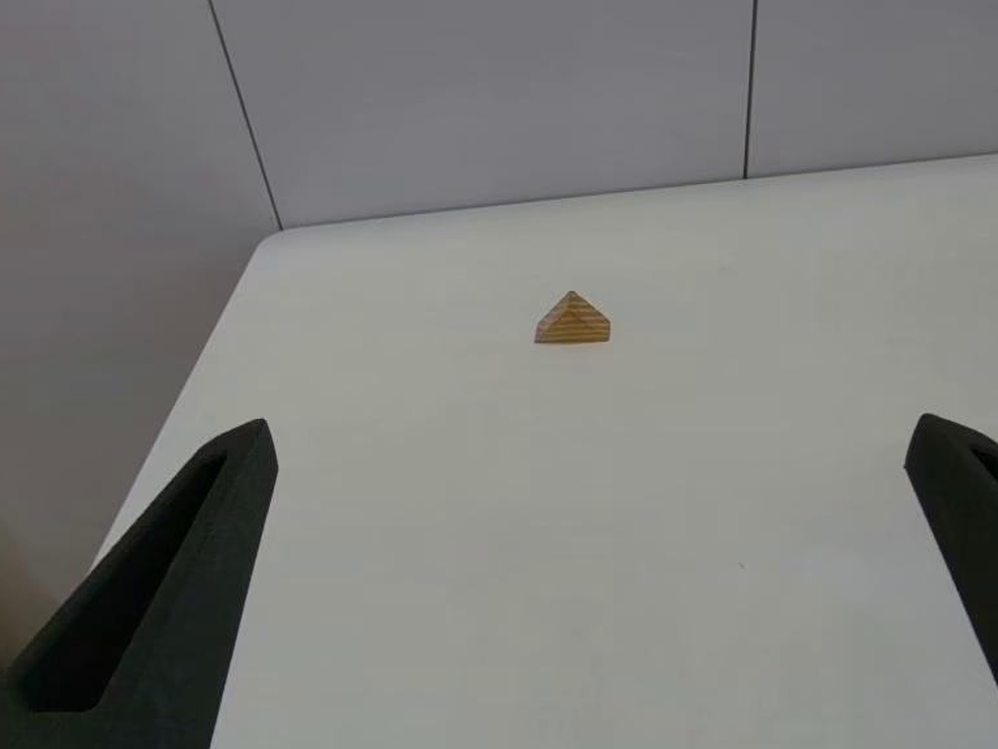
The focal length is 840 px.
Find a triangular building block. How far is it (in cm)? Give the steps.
Pixel: (573, 319)
Edges: (543, 317), (607, 317)
Size in pixels = 607 - 543 = 64 px
Physical size ~ 4.1 cm
Depth = focal length * physical size / size in pixels = 840 * 4.1 / 64 = 53.8 cm
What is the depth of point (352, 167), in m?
0.698
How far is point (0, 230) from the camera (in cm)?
72.7
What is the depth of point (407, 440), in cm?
47.9
